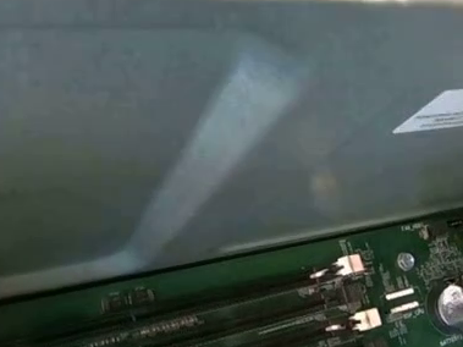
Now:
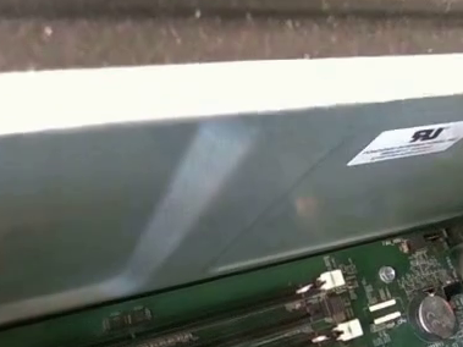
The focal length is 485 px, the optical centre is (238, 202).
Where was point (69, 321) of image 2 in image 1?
[64, 300]
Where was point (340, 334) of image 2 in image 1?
[356, 323]
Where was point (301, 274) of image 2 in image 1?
[315, 258]
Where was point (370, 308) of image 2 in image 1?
[387, 296]
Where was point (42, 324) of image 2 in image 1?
[34, 302]
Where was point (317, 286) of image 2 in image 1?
[332, 271]
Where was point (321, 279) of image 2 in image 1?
[338, 263]
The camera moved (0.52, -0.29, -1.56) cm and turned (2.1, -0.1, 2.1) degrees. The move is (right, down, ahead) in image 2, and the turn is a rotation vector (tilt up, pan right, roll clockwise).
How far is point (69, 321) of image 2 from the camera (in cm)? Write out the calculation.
Match in image 1: (64, 300)
Lens distortion: small
Without the rotation = (64, 300) rotated by (-2.1, 0.1, -2.1) degrees = (68, 325)
Parallax in y = 325 - 321 = 4 px, too small to triangulate
Depth: about 17.0 cm
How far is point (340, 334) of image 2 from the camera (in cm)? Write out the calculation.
Match in image 1: (356, 323)
Lens distortion: small
Without the rotation = (356, 323) rotated by (-2.1, 0.1, -2.1) degrees = (363, 338)
Parallax in x = 363 - 340 = 23 px
Pixels from centre = 363 - 238 = 125 px
Depth = (focal length * move right - pixels from centre * move ahead) / parallax = (485 * 0.52 - 125 * (-1.56)) / 23 = (252.2 - (-195)) / 23 = 447.2 / 23 = 19.4 cm
